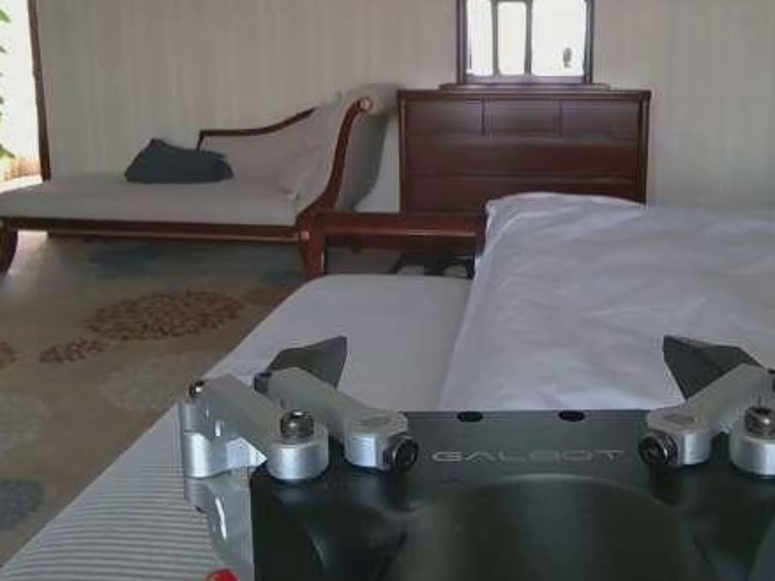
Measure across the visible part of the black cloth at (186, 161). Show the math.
Physical span: about 44.2 cm
Opposite edges: (133, 161), (225, 161)
Span in pixels = 225 - 133 = 92 px
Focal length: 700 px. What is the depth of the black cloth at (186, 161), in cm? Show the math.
Depth = focal length * physical span / span in pixels = 700 * 44.2 / 92 = 336.3 cm
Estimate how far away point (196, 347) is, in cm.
241.8
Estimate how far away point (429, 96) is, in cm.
321.6
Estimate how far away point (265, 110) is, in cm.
377.8
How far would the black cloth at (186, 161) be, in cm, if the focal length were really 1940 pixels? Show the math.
Depth = focal length * physical span / span in pixels = 1940 * 44.2 / 92 = 932.0 cm
